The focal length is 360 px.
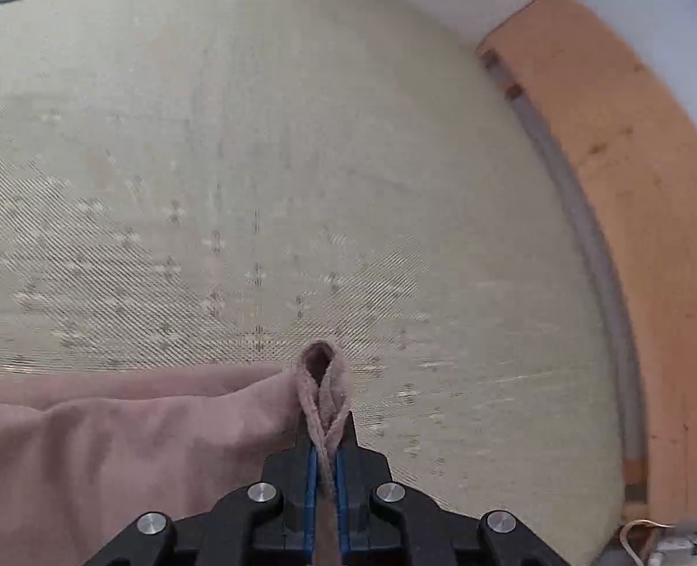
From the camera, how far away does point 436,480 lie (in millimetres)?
308

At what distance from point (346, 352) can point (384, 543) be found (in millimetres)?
250

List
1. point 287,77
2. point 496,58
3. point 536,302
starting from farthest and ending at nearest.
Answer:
point 496,58
point 536,302
point 287,77

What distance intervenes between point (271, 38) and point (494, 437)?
25.57 inches

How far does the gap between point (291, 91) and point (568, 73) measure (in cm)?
90.9

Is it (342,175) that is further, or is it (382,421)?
(342,175)

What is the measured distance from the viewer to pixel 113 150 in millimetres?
263

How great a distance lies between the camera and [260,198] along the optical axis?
12.83 inches

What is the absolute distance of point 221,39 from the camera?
40.3cm

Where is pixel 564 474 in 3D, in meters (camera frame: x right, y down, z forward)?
(0.365, 0.296, 0.443)

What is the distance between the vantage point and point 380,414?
30.4cm

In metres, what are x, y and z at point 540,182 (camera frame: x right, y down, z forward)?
(0.494, -0.271, 0.799)

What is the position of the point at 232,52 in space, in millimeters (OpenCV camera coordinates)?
(-150, -326, 400)

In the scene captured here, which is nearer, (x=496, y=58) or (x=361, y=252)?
(x=361, y=252)

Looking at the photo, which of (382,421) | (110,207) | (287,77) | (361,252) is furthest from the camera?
(287,77)

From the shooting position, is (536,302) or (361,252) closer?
(361,252)

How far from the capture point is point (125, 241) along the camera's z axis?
0.242 metres

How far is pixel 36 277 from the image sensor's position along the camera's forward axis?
19.2cm

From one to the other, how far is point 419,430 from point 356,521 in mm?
278

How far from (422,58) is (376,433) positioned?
834mm

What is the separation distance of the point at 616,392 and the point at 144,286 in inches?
36.82

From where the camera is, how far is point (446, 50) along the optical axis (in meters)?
0.897

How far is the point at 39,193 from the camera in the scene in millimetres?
212
